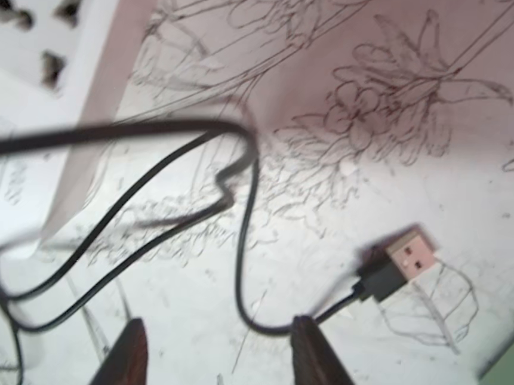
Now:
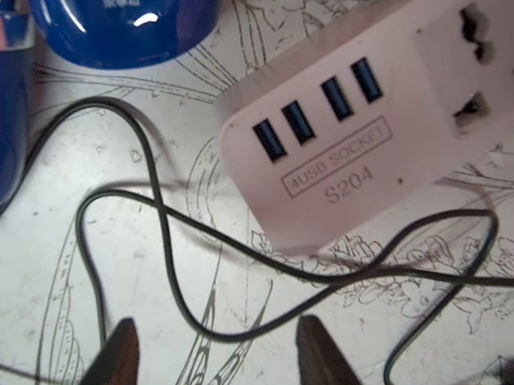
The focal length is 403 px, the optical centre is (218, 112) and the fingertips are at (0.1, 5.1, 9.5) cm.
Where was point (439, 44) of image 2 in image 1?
out of view
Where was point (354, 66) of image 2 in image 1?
out of view
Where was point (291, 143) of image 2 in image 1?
out of view
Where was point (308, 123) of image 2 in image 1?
out of view
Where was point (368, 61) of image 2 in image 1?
out of view
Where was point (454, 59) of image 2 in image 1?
[8, 42]
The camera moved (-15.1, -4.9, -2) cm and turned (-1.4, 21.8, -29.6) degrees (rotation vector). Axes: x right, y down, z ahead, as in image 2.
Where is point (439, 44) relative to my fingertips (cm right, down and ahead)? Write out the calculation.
In image 1: out of view, so can't triangulate
Estimated depth ~ 11.1 cm
Right of the camera = (x - centre x) * depth / focal length = (439 - 218) * 11.1 / 403 = 6.1 cm
Down from the camera = (y - centre y) * depth / focal length = (44 - 112) * 11.1 / 403 = -1.9 cm
From the fingertips = (right, down, depth) - fingertips = (6.1, -1.9, 11.1) - (0.1, 5.1, 9.5) = (6.0, -7.0, 1.6) cm
Between the fingers? no
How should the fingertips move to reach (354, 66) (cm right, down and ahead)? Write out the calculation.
In image 1: out of view, so can't triangulate
Estimated depth ~ 11.2 cm
Right of the camera = (x - centre x) * depth / focal length = (354 - 218) * 11.2 / 403 = 3.8 cm
Down from the camera = (y - centre y) * depth / focal length = (66 - 112) * 11.2 / 403 = -1.3 cm
From the fingertips = (right, down, depth) - fingertips = (3.8, -1.3, 11.2) - (0.1, 5.1, 9.5) = (3.7, -6.4, 1.7) cm
Between the fingers? no
